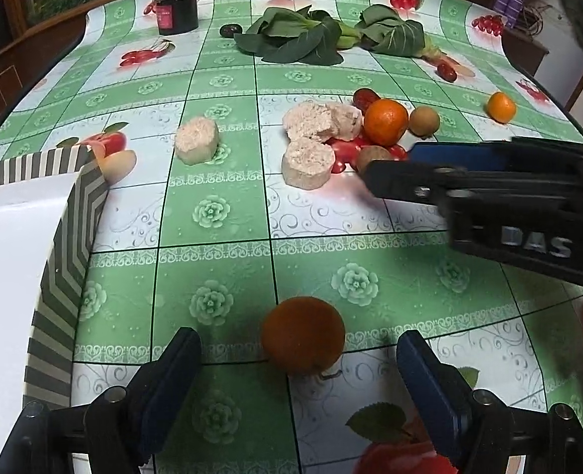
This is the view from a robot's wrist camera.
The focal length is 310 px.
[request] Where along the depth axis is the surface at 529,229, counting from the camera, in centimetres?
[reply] roughly 6.5 centimetres
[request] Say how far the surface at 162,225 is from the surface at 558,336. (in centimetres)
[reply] roughly 24.6 centimetres
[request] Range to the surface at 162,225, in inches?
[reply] roughly 6.2 inches
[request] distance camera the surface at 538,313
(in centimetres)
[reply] roughly 14.0 centimetres
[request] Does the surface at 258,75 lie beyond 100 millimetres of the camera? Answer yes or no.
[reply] yes
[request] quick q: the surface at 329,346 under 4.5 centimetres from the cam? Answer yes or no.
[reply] no
